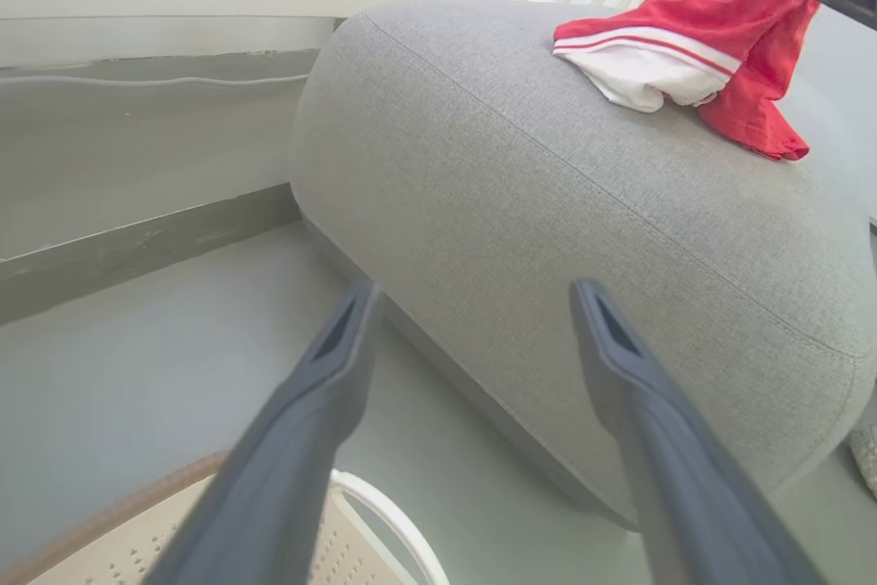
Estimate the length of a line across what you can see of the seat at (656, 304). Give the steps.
Physical size ~ 53.0 cm
Edges: (319, 56), (840, 439)
Size in the image = sqrt((840 - 319)**2 + (439 - 56)**2) = 647 px
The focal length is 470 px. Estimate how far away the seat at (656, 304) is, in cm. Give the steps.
Depth = focal length * physical size / size in the image = 470 * 53.0 / 647 = 38.5 cm
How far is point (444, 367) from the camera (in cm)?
47.6
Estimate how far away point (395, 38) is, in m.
0.41
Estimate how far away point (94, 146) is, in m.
0.53
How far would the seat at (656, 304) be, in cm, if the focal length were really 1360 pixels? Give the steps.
Depth = focal length * physical size / size in the image = 1360 * 53.0 / 647 = 111.4 cm
